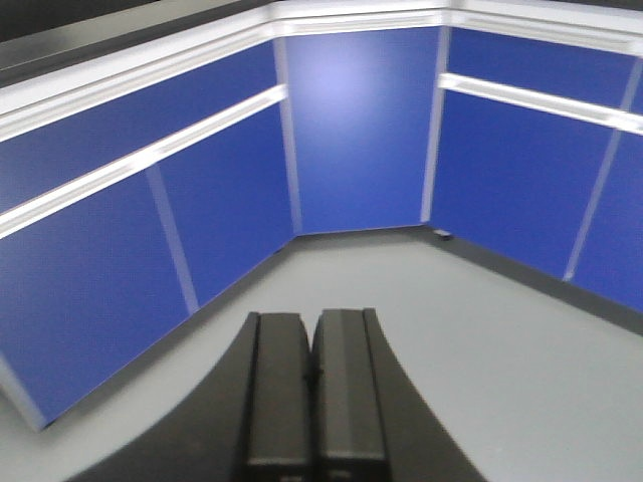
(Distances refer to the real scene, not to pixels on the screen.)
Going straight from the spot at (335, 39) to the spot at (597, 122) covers 57 cm.
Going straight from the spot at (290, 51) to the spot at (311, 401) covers 110 cm.
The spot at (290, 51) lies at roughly 111 cm from the camera.
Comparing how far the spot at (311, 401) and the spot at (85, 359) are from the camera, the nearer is the spot at (311, 401).
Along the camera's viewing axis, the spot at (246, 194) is 119 cm out.
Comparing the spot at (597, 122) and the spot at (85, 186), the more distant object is the spot at (597, 122).
